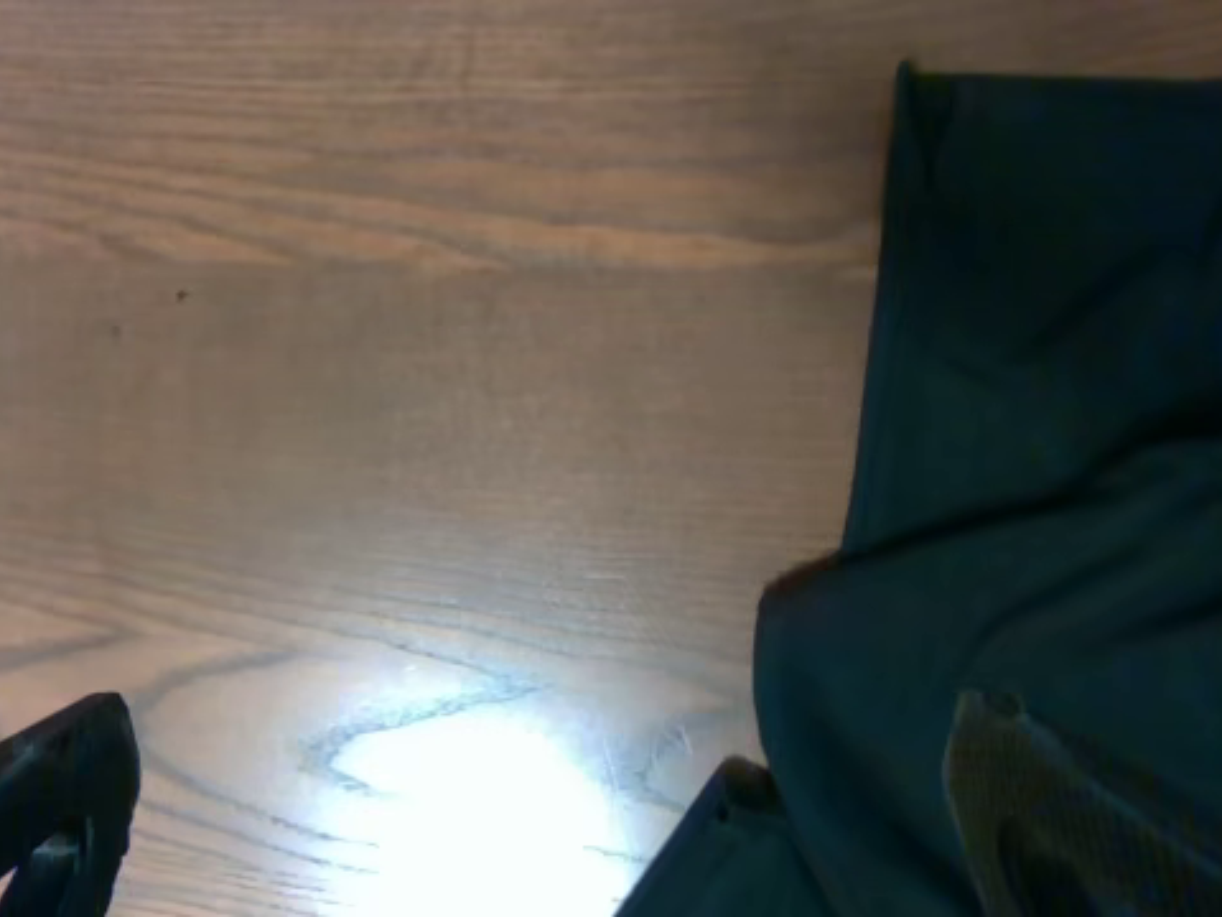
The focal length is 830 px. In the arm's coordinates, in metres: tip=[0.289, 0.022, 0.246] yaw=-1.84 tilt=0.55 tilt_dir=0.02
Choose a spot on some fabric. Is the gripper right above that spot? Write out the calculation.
Fabric: at (1093, 564)
Where the gripper would land: (643, 599)
Offset right in the picture: about 0.172 m
Offset up in the picture: about 0.016 m
Picture right, in the arm's axes = (cos(yaw), sin(yaw)) = (cos(-1.84), sin(-1.84)) = (-0.266, -0.964)
Picture up, in the arm's axes = (-sin(yaw), cos(yaw)) = (0.964, -0.266)
Move = offset right * picture right + offset up * picture up = 0.172 * (-0.266, -0.964) + 0.016 * (0.964, -0.266) = (-0.030, -0.170) m
Target = tip + move = (0.289, 0.022) + (-0.030, -0.170) = (0.259, -0.148) m
Distance to move = sqrt((-0.030)^2 + (-0.170)^2) = 0.173 m
Lined up (within 0.02 m)? 0.173 >= 0.02, so no
